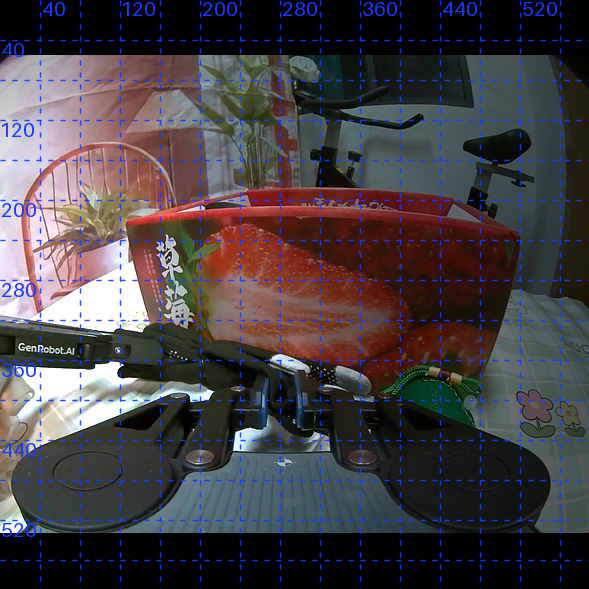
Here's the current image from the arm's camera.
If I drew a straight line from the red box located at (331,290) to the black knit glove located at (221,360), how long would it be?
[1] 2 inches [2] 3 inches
2
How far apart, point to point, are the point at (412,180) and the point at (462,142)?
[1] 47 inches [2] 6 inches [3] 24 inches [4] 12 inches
4
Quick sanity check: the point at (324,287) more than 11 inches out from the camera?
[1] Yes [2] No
2
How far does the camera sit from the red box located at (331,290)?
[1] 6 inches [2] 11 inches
1
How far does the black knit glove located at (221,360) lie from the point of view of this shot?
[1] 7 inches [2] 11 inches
1
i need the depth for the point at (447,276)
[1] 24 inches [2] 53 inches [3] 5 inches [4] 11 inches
3
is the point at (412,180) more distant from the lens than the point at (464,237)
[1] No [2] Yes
2
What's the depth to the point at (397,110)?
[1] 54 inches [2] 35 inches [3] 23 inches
2
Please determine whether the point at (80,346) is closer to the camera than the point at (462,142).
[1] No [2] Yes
2
